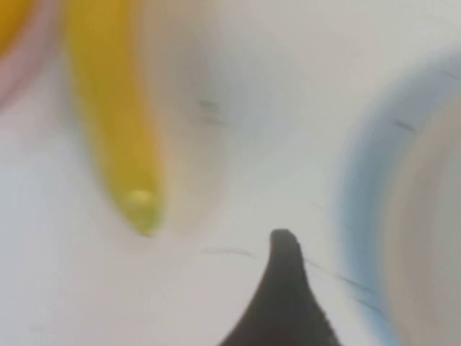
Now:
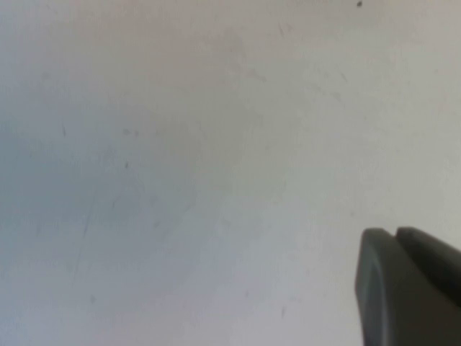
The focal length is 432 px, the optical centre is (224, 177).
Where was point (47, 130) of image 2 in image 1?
out of view
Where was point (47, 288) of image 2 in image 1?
out of view
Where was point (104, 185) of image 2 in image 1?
out of view
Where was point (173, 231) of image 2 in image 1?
out of view
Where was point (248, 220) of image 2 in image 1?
out of view
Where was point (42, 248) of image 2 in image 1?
out of view
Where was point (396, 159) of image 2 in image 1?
out of view
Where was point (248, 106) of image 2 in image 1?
out of view
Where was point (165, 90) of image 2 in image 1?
out of view
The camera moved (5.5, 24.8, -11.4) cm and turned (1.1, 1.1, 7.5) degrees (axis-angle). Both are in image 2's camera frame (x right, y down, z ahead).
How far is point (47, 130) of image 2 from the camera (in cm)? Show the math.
In image 1: out of view, so can't triangulate
Depth by eye ~ 34.1 cm
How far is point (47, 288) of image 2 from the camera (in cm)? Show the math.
In image 1: out of view, so can't triangulate
Depth by eye ~ 32.3 cm
